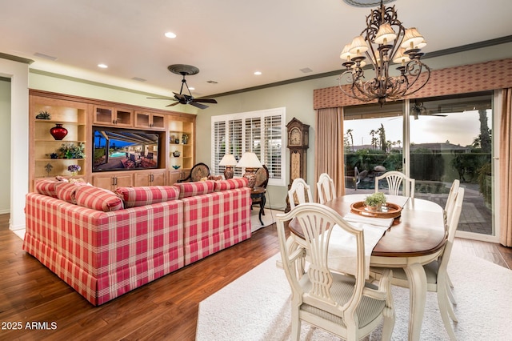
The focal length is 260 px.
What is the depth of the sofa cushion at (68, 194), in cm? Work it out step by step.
Endpoints: (56, 189), (75, 193)
Actual size ≈ 20.7 cm
Size in the image = √((75 − 56)² + (193 − 189)²) = 19 px
Depth = focal length × actual size ÷ size in the image = 260 × 20.7 ÷ 19 = 283.3 cm
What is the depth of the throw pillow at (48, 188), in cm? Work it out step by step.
Endpoints: (35, 185), (56, 190)
Actual size ≈ 25.7 cm
Size in the image = √((56 − 35)² + (190 − 185)²) = 22 px
Depth = focal length × actual size ÷ size in the image = 260 × 25.7 ÷ 22 = 303.7 cm
